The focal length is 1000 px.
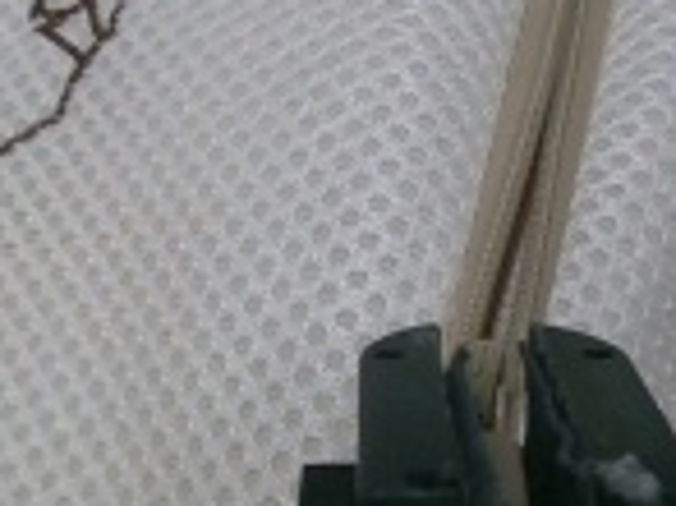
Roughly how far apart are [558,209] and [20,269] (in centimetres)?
8.2

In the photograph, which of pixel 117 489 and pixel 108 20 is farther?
pixel 108 20

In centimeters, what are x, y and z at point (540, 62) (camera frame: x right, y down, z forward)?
(3.4, -3.1, 16.7)

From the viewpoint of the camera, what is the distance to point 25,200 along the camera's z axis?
0.16 meters

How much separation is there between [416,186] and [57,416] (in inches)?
2.46

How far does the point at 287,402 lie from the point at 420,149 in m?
0.05

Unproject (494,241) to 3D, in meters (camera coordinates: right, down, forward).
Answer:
(0.023, -0.002, 0.145)

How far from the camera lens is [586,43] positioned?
0.17 meters

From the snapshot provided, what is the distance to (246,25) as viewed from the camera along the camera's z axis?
0.17 meters

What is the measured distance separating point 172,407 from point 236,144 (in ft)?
0.15

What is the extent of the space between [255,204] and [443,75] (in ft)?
0.12

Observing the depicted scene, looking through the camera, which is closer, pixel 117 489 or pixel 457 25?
pixel 117 489

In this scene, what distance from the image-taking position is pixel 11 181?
0.528ft

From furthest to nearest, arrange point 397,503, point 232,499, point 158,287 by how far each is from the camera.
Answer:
point 158,287 > point 232,499 > point 397,503

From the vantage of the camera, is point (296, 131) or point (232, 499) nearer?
point (232, 499)

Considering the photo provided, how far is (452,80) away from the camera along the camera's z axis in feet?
0.54

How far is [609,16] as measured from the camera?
0.17 m

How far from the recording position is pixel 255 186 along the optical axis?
15.8cm

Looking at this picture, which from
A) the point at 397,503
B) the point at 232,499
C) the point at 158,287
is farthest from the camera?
the point at 158,287

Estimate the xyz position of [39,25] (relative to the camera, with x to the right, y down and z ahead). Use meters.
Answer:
(-0.049, -0.037, 0.173)

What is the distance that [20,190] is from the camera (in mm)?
161

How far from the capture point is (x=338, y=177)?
0.16m
